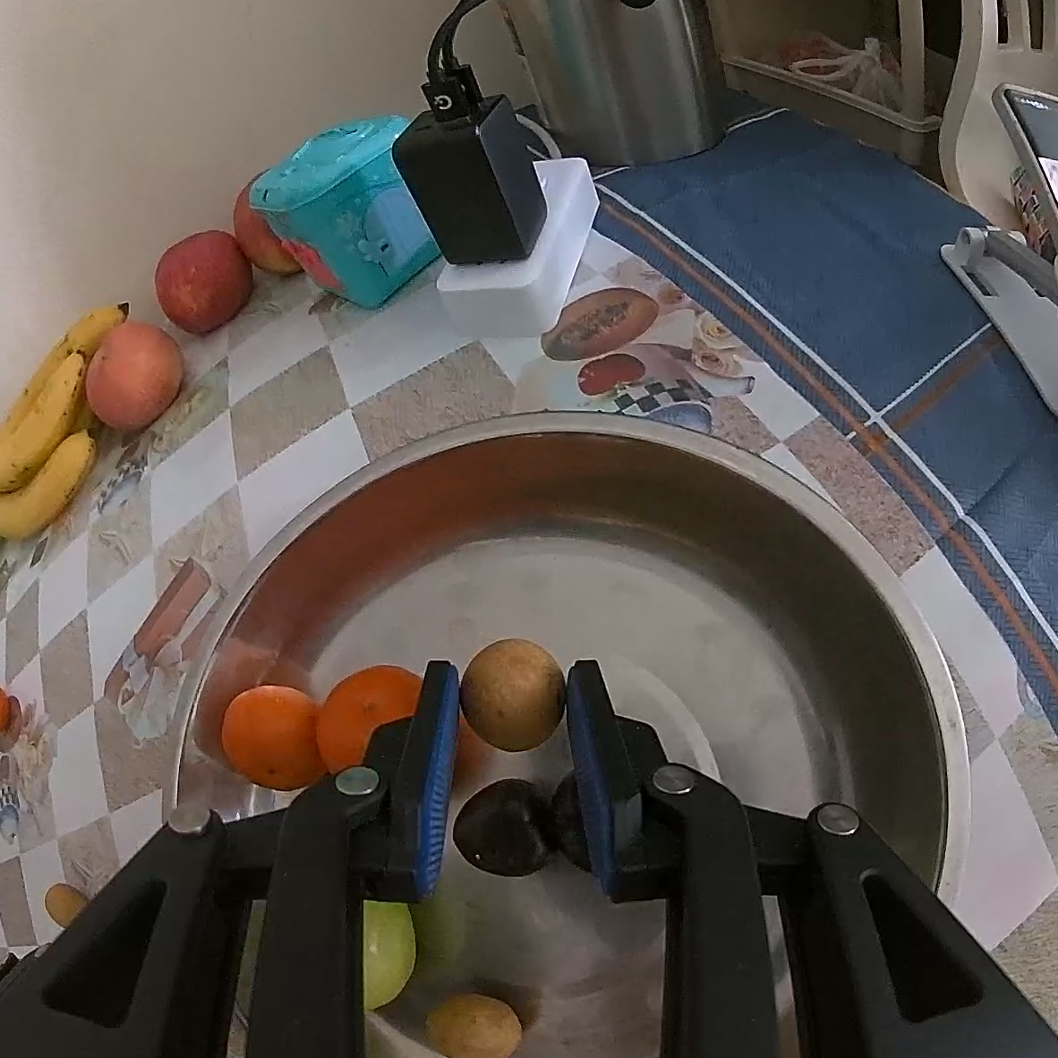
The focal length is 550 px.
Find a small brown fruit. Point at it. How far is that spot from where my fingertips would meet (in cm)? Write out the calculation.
Where the fingertips would meet: at (510, 688), depth ≈ 12.9 cm
Small brown fruit: at (514, 707), depth ≈ 12.1 cm
Ahead = object depth - fingertip depth = 12.1 - 12.9 = -0.8 cm
Right of the fingertips ≈ 0.1 cm
Down from the fingertips ≈ 0.2 cm
Distance = √(ahead² + right² + down²) = √((-0.8)² + 0.1² + 0.2²) = 0.8 cm
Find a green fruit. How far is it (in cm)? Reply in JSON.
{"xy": [388, 956], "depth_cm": 11.3}
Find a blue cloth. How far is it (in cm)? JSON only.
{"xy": [867, 280], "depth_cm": 18.9}
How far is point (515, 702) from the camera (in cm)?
12.1
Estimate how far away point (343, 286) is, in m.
0.266
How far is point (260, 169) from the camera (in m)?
0.327
